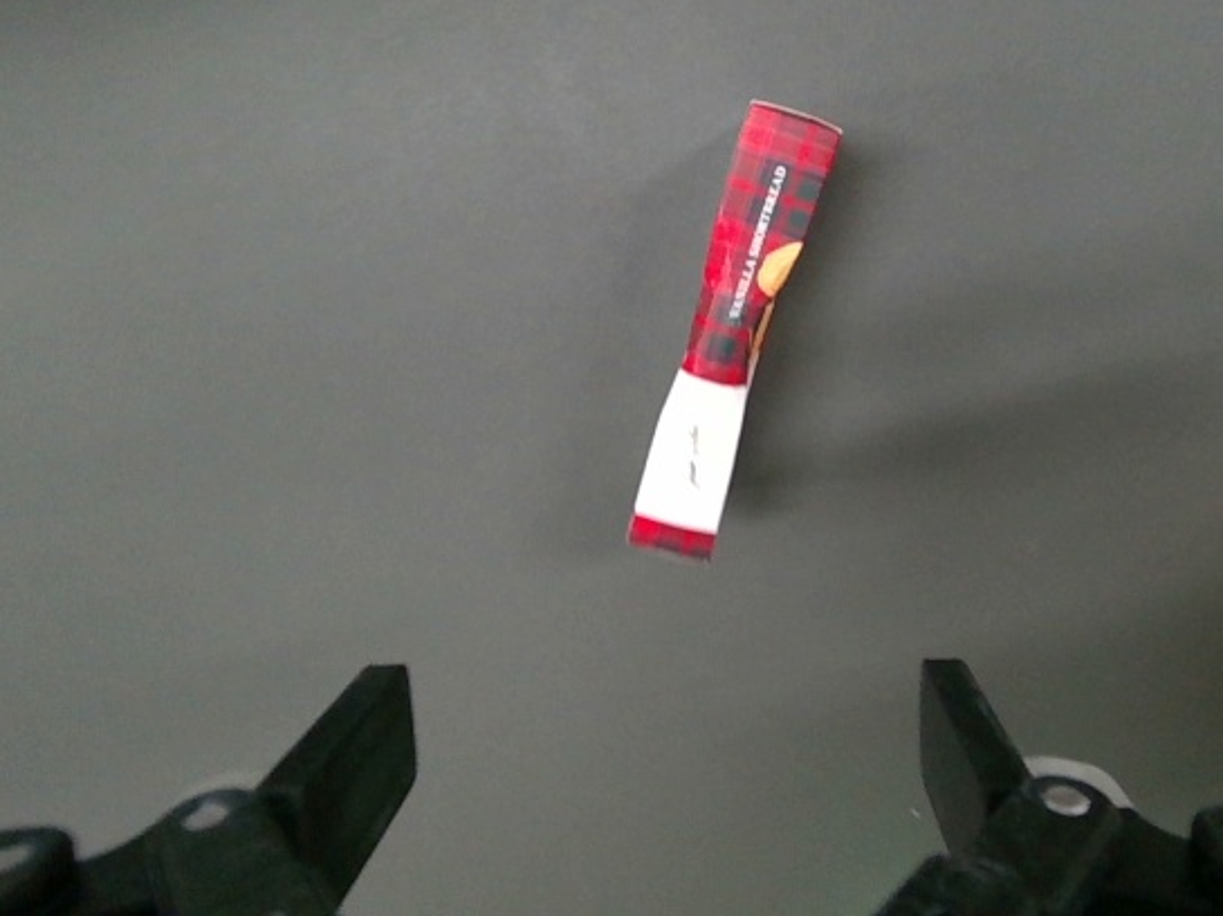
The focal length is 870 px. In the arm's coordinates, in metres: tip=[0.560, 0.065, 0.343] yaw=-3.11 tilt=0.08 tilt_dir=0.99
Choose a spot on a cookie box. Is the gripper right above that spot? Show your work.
Cookie box: pixel (737, 326)
Going straight down, the gripper lands at: (716, 391)
Offset right in the picture: about 0.010 m
Offset up in the picture: about 0.029 m
Picture right, in the arm's axes = (cos(yaw), sin(yaw)) = (cos(-3.11), sin(-3.11)) = (-1.000, -0.032)
Picture up, in the arm's axes = (-sin(yaw), cos(yaw)) = (0.032, -1.000)
Move = offset right * picture right + offset up * picture up = 0.010 * (-1.000, -0.032) + 0.029 * (0.032, -1.000) = (-0.009, -0.029) m
Goal = tip + move = (0.560, 0.065) + (-0.009, -0.029) = (0.551, 0.036) m
Distance to move = sqrt((-0.009)^2 + (-0.029)^2) = 0.030 m
Lined up (within 0.02 m)? 0.030 >= 0.02, so no
